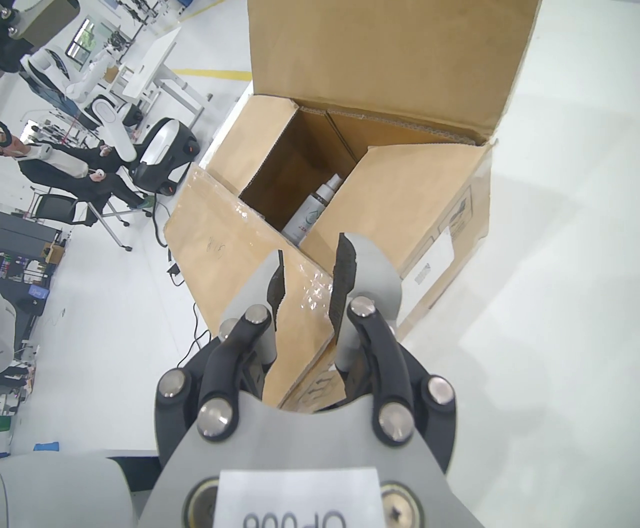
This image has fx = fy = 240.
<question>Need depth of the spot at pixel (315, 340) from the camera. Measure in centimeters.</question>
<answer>That's 15.3 cm.</answer>
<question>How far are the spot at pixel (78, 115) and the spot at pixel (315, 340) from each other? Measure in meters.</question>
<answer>Roughly 2.694 m.</answer>
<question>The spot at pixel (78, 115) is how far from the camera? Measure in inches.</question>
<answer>The spot at pixel (78, 115) sits about 70.0 in away.</answer>
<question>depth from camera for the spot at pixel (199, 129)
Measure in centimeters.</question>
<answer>The spot at pixel (199, 129) sits about 225.5 cm away.</answer>
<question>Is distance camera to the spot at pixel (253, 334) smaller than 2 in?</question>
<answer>No.</answer>
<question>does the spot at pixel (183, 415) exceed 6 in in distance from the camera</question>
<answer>No.</answer>
